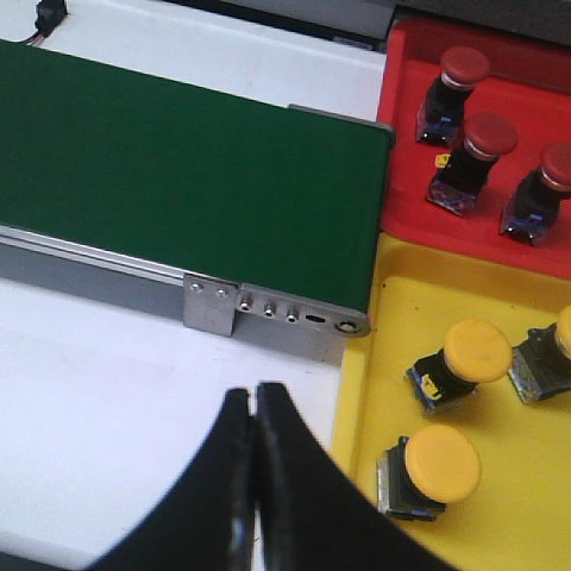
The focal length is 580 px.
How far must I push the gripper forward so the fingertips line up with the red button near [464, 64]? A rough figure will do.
The forward distance from the fingertips along the approach axis to the red button near [464, 64] is 38 centimeters.
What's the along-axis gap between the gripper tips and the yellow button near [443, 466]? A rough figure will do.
The fingertips would draw level with the yellow button near [443, 466] after a forward move of 14 centimeters.
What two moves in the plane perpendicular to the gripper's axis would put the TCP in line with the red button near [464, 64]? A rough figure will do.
Aligning the claw with the red button near [464, 64] in the end effector's frame takes 16 centimeters to the right and 6 centimeters up.
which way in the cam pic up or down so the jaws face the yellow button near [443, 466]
Going by the hand-eye camera, the hand must shift toward the yellow button near [443, 466] down.
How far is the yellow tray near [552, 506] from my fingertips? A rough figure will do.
The yellow tray sits 32 centimeters from the gripper's fingertips.
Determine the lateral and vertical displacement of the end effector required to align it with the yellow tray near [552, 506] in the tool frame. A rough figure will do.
To center the yellow tray near [552, 506] on the tool axis, the gripper moves 18 centimeters to the right and 19 centimeters down.
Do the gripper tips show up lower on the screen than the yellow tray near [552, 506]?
No.
